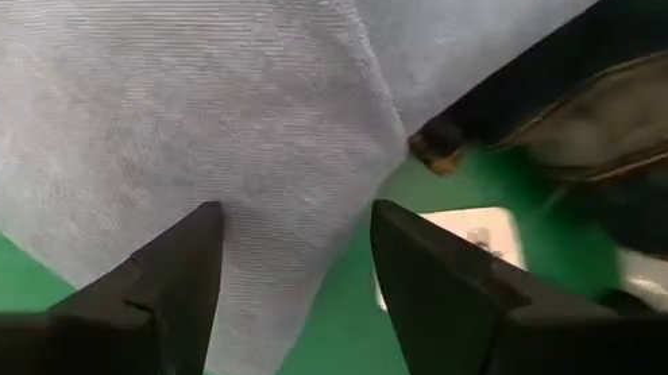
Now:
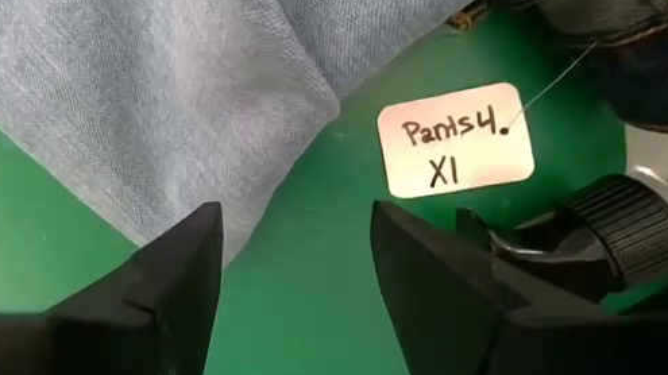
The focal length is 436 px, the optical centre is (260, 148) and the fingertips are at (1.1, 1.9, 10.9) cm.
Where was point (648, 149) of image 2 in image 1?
[640, 267]
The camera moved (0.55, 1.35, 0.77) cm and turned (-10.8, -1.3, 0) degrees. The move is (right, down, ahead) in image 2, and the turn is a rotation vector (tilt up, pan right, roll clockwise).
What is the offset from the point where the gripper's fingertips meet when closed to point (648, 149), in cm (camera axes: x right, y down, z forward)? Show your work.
Same point in image 1: (640, 267)
Lens distortion: small, but the point shifts too little to triangulate reliably
Estimated depth ~ 14.2 cm
Right of the camera ~ 12.8 cm
Down from the camera ~ 0.0 cm
Offset = (right, down, depth) - fingertips = (12.8, 0.0, 14.2) - (1.1, 1.9, 10.9) = (11.7, -1.9, 3.3) cm
Between the fingers? no
